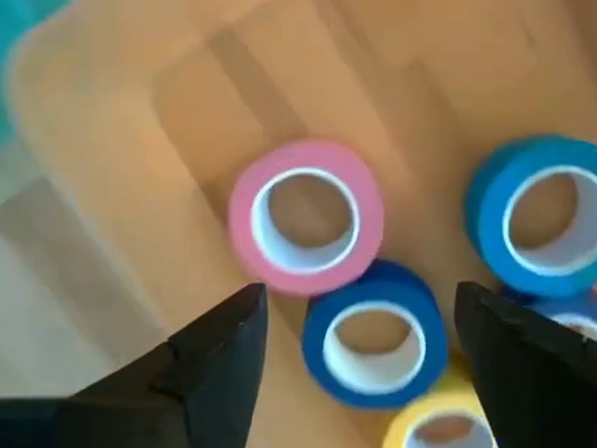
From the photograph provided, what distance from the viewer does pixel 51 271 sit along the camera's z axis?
221 mm

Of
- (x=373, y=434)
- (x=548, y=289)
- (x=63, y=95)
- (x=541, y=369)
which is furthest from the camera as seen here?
(x=373, y=434)

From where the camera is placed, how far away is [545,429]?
6.9 cm

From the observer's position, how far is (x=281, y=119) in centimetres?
18.6

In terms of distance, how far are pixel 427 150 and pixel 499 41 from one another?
49 millimetres

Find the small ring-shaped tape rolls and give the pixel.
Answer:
(307, 217)

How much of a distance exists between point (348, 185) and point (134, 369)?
0.373 feet

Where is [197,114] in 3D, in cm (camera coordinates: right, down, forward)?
(-4.2, -4.6, 18.9)

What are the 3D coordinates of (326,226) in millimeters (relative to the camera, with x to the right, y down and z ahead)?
(13, 1, 197)

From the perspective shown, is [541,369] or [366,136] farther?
[366,136]

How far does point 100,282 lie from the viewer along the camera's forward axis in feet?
0.721

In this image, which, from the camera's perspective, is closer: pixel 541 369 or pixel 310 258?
pixel 541 369

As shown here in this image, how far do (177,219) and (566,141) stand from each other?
0.162m

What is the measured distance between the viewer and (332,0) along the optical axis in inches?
6.71

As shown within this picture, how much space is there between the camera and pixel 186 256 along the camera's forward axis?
211mm

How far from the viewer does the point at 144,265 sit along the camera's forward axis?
21.4 centimetres

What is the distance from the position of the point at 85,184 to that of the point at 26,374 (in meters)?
0.114

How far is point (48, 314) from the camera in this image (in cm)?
22.8
